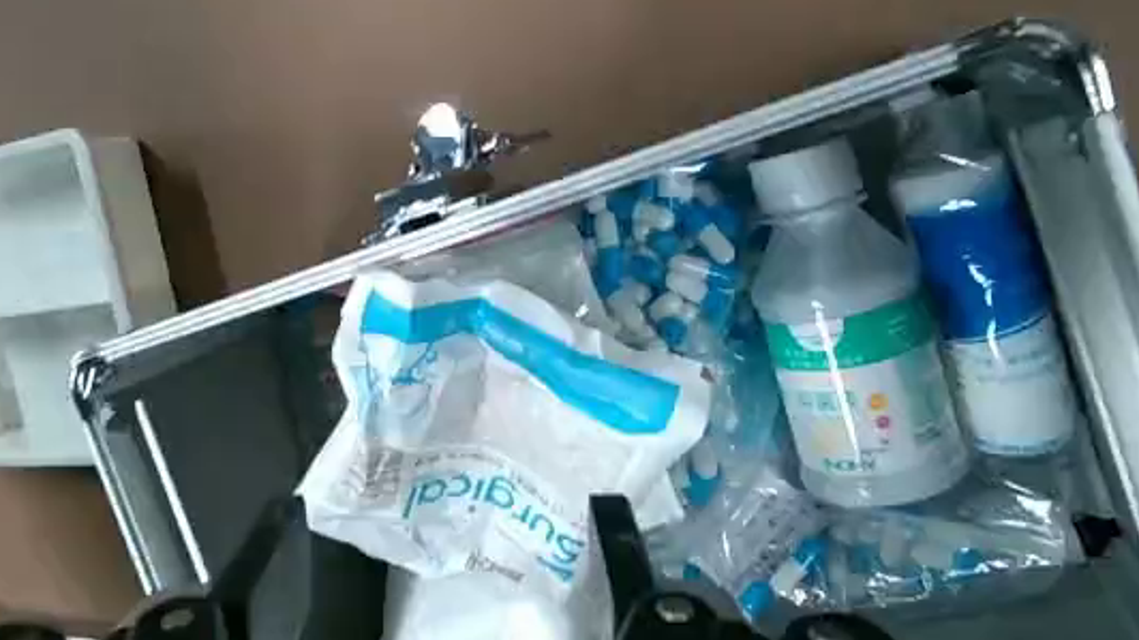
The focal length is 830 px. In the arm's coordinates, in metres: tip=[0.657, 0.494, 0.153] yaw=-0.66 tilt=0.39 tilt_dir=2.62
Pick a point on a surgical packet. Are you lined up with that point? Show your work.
Surgical packet: pixel (487, 446)
Going straight down, the gripper lands at: (544, 424)
Gap right in the picture ≈ -0.016 m
Gap up in the picture ≈ -0.009 m
Picture right, in the arm's axes = (cos(yaw), sin(yaw)) = (cos(-0.66), sin(-0.66)) = (0.790, -0.613)
Picture up, in the arm's axes = (-sin(yaw), cos(yaw)) = (0.613, 0.790)
Move = gap right × picture right + gap up × picture up = -0.016 × (0.790, -0.613) + (-0.009) × (0.613, 0.790) = (-0.018, 0.003) m
New position = tip + move = (0.657, 0.494) + (-0.018, 0.003) = (0.639, 0.497) m
Distance to move = √((-0.018)² + 0.003²) = 0.018 m
Lined up (within 0.02 m)? 0.018 < 0.02, so yes
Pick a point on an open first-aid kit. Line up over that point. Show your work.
Open first-aid kit: pixel (1009, 61)
Going straight down, the gripper lands at: (544, 424)
Gap right in the picture ≈ 0.088 m
Gap up in the picture ≈ 0.085 m
Picture right, in the arm's axes = (cos(yaw), sin(yaw)) = (cos(-0.66), sin(-0.66)) = (0.790, -0.613)
Picture up, in the arm's axes = (-sin(yaw), cos(yaw)) = (0.613, 0.790)
Move = gap right × picture right + gap up × picture up = 0.088 × (0.790, -0.613) + 0.085 × (0.613, 0.790) = (0.122, 0.013) m
New position = tip + move = (0.657, 0.494) + (0.122, 0.013) = (0.779, 0.507) m
Distance to move = √(0.122² + 0.013²) = 0.123 m
Lined up already (within 0.02 m)? 0.123 ≥ 0.02, so no
